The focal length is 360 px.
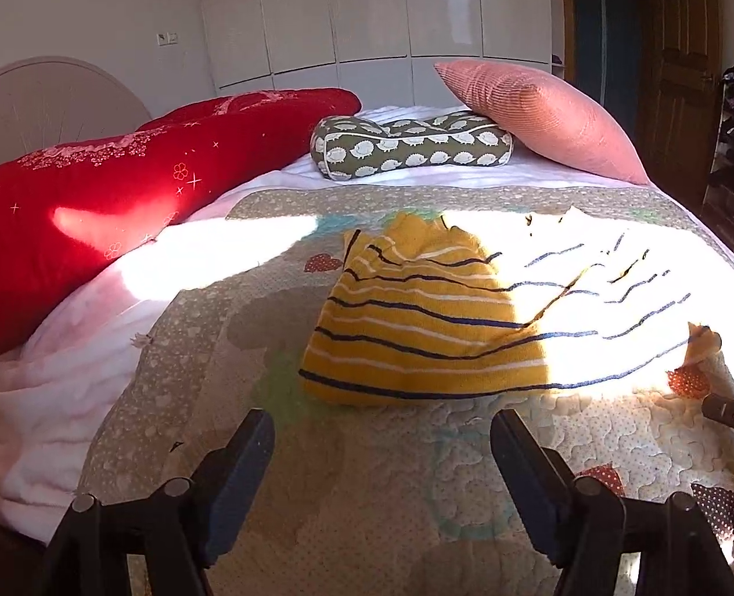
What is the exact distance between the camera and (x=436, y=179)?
25.12 inches

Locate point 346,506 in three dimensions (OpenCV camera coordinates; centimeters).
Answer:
(-1.5, 13.6, 20.6)

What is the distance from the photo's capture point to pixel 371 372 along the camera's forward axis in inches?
10.45

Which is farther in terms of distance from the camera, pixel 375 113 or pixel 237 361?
pixel 375 113

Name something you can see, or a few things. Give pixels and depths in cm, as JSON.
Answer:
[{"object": "quilt", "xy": [386, 538], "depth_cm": 18.4}, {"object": "bed", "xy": [363, 515], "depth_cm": 20.0}, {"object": "yellow striped sweater", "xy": [415, 329], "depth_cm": 28.8}]

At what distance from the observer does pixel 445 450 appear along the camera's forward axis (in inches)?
9.23

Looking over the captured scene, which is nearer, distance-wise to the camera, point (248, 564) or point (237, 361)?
point (248, 564)

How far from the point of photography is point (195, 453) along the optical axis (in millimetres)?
239

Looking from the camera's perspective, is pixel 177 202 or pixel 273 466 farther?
pixel 177 202

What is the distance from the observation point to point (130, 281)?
0.493 meters

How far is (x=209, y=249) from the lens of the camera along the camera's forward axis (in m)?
0.509

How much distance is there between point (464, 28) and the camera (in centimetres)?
159.3

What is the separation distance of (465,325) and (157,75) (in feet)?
6.942

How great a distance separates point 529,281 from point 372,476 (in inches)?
8.58

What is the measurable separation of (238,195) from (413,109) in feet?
2.852

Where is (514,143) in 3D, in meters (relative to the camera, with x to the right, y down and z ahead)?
(0.339, -0.367, 0.730)

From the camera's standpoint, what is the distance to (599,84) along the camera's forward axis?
7.067 feet

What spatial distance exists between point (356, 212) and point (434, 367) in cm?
34.3
